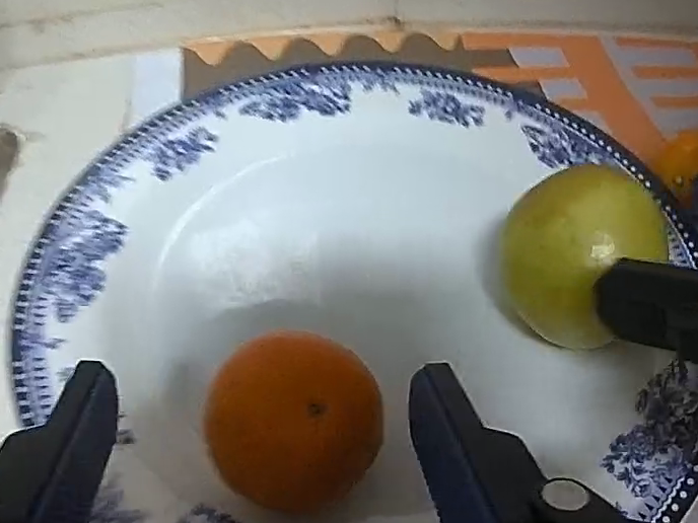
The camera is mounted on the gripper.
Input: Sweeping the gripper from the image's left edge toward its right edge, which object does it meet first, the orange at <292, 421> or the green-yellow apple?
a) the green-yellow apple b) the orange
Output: b)
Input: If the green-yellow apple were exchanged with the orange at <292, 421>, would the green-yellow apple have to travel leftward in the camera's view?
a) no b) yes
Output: b)
